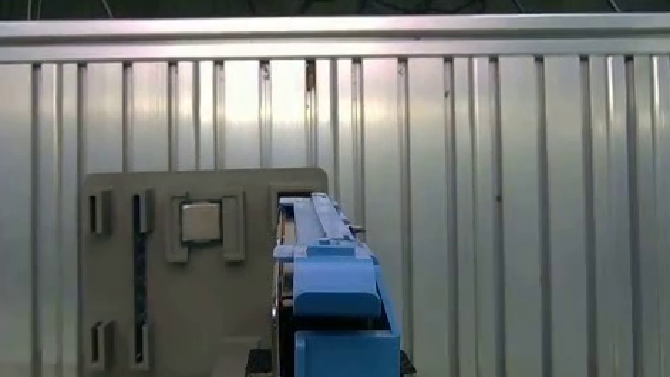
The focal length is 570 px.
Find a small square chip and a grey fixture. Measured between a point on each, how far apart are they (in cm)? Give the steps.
Small square chip: at (201, 222), depth ≈ 46.9 cm
Grey fixture: at (155, 300), depth ≈ 47.6 cm
Difference in the image plane ≈ 7.8 cm
Depth difference = 47.6 - 46.9 = 0.7 cm
Straight-line distance = √(difference in the image plane² + depth difference²) = √(7.8² + 0.7²) = 7.8 cm
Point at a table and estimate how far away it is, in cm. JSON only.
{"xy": [546, 238], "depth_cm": 48.7}
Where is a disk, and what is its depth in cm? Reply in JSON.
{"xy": [333, 356], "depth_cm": 10.9}
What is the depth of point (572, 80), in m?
0.49
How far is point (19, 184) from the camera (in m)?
0.49
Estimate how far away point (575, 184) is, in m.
0.49
